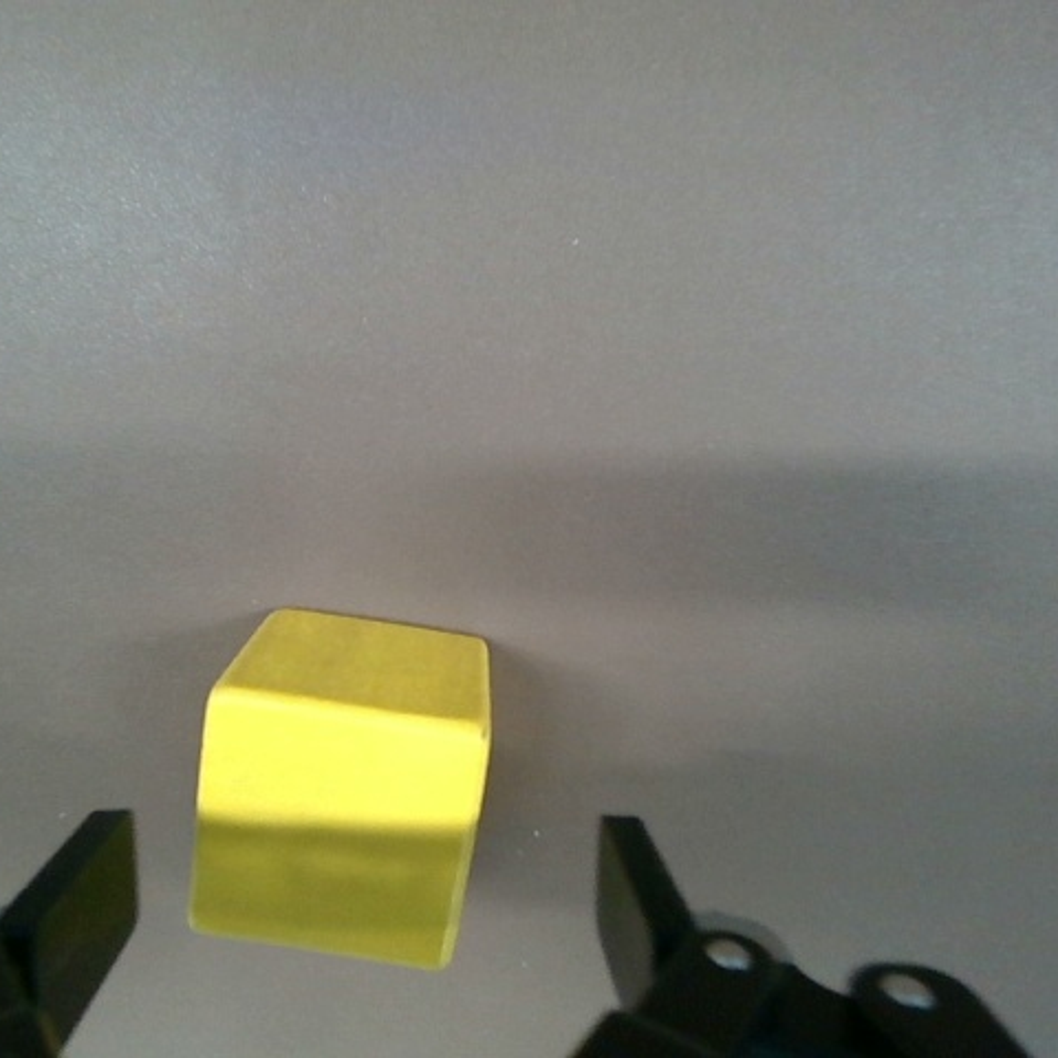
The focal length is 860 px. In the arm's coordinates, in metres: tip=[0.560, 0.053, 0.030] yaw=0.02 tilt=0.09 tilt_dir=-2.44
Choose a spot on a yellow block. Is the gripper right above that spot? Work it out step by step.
Yellow block: at (344, 750)
Spot straight below the gripper: (374, 842)
Offset right in the picture ≈ -0.004 m
Offset up in the picture ≈ 0.024 m
Picture right, in the arm's axes = (cos(yaw), sin(yaw)) = (cos(0.02), sin(0.02)) = (1.000, 0.020)
Picture up, in the arm's axes = (-sin(yaw), cos(yaw)) = (-0.020, 1.000)
Move = offset right × picture right + offset up × picture up = -0.004 × (1.000, 0.020) + 0.024 × (-0.020, 1.000) = (-0.004, 0.024) m
Target = tip + move = (0.560, 0.053) + (-0.004, 0.024) = (0.556, 0.077) m
Length of the move = √((-0.004)² + 0.024²) = 0.024 m
Lined up (within 0.02 m)? 0.024 ≥ 0.02, so no
